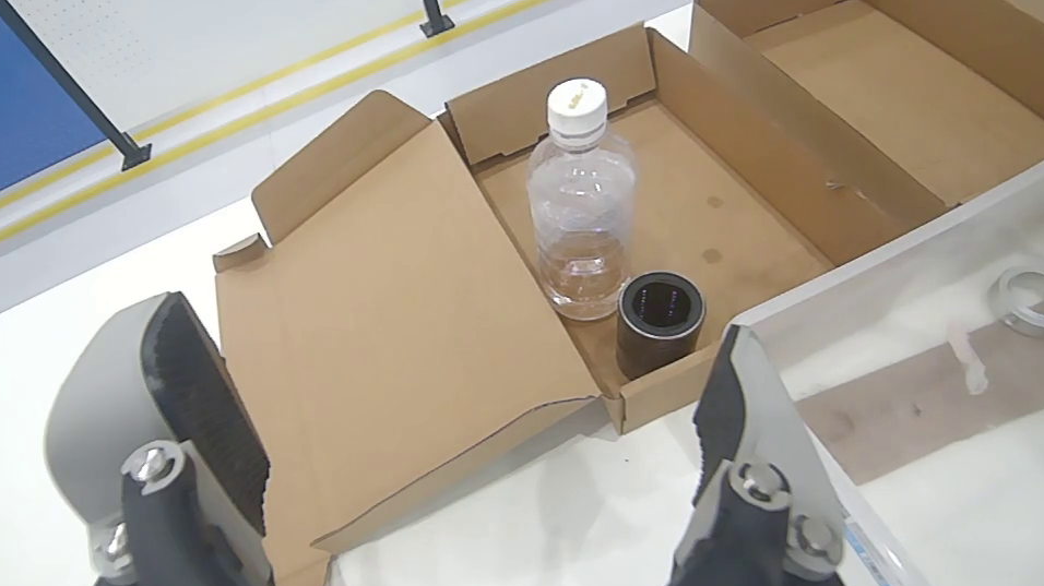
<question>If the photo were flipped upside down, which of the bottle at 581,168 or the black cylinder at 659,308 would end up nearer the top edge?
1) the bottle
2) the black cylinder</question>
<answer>2)</answer>
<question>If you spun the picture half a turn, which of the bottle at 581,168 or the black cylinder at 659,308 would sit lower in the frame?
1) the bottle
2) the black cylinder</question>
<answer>1)</answer>
